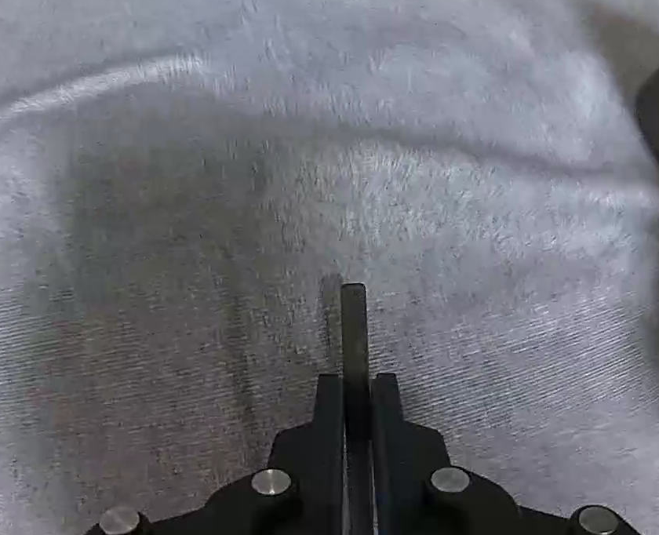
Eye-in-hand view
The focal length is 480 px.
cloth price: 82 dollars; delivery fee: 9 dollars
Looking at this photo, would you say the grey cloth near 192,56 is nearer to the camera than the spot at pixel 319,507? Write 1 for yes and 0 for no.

0

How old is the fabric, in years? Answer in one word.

Unknown

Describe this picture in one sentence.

A black gripper with round silver-coloured fasteners is held over a slightly wrinkled, shiny grey cloth, with a dark narrow bar between its jaws.

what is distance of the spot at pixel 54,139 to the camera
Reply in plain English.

The depth is 14.9 cm.

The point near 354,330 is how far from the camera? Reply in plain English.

Approximately 13.8 cm.

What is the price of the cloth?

The cloth's price is 82 dollars.

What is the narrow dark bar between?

It is between the two black jaws of the gripper.

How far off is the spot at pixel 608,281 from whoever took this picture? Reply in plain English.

Roughly 16.3 cm.

